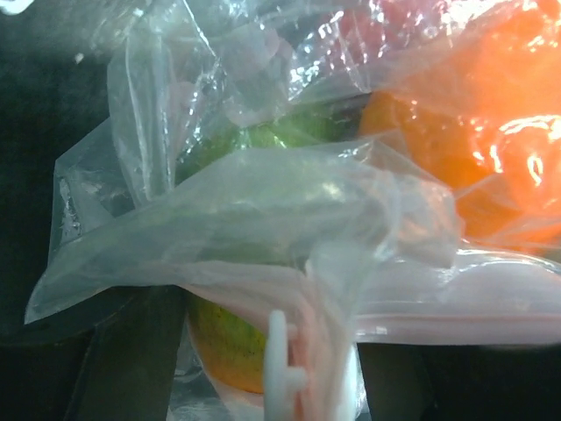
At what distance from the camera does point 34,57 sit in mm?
117

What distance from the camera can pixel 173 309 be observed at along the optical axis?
0.122 meters

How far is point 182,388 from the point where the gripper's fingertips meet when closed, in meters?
0.070

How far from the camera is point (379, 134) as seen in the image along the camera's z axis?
0.138 meters

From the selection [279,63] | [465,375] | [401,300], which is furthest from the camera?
[279,63]

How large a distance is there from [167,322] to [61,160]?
2.60 inches

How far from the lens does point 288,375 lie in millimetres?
93

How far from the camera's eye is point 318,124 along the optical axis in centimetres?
14.0

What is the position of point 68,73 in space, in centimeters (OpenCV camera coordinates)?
(-6.9, -4.5, 12.1)

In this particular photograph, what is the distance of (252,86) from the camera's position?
0.139 m

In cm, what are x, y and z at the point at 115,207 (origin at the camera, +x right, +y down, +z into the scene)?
(-5.7, -0.1, 12.9)

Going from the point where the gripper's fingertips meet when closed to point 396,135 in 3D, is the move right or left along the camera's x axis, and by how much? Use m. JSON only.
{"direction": "right", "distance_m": 0.047}

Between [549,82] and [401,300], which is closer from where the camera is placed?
[401,300]

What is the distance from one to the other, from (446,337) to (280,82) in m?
0.104

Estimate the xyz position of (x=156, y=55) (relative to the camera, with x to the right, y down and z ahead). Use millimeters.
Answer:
(-42, -52, 127)

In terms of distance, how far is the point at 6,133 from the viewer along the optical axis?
0.392 ft

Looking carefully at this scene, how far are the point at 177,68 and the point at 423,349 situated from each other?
0.114 metres

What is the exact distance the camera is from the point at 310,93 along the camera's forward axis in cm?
14.1

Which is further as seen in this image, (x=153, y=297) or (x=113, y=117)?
(x=113, y=117)

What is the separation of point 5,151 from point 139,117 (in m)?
0.044

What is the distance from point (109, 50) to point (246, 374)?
4.46 inches

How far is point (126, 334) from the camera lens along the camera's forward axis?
0.277 feet

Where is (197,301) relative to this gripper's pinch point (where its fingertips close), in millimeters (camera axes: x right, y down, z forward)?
(-21, 9, -31)

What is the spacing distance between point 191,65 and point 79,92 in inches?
1.51

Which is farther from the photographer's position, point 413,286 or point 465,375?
point 413,286

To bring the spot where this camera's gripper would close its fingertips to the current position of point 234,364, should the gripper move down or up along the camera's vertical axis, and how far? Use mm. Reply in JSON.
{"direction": "down", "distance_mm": 28}

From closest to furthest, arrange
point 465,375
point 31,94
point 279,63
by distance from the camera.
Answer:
1. point 465,375
2. point 31,94
3. point 279,63
